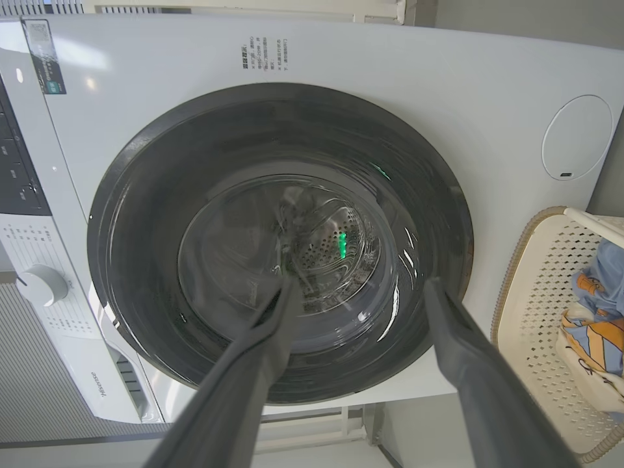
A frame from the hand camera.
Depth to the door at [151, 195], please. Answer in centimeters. 36.2
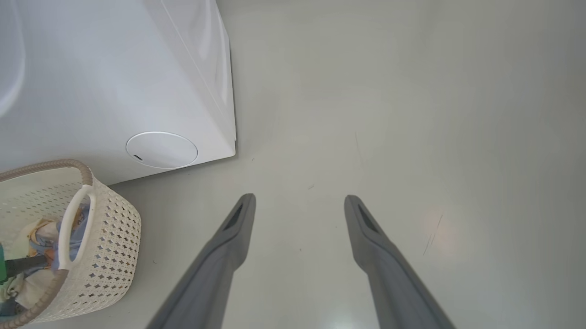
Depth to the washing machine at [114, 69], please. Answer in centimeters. 24.0
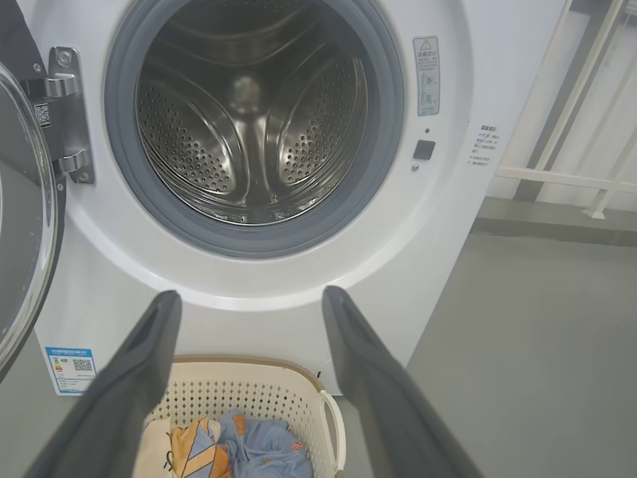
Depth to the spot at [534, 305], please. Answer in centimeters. 105.4
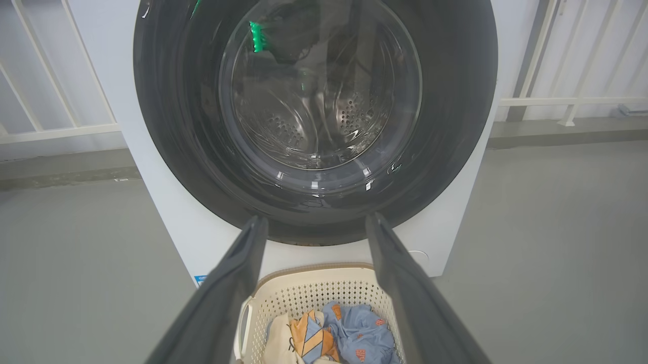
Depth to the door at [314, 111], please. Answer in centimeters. 41.9
